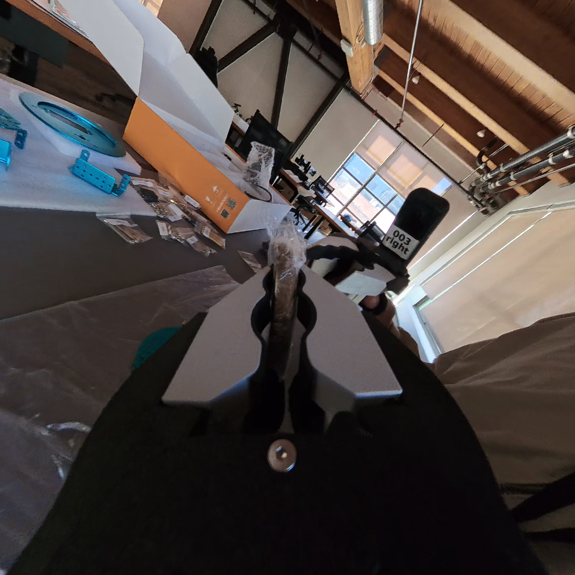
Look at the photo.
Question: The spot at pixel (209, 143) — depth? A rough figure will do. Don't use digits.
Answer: sixty-eight centimetres

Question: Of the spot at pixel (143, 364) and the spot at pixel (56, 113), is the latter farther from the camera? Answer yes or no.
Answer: yes

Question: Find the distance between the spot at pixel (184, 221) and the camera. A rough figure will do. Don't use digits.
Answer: forty-two centimetres

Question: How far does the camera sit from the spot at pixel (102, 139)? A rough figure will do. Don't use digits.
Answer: thirty-nine centimetres

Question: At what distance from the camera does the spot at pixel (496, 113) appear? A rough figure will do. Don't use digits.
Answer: three hundred fifty-three centimetres

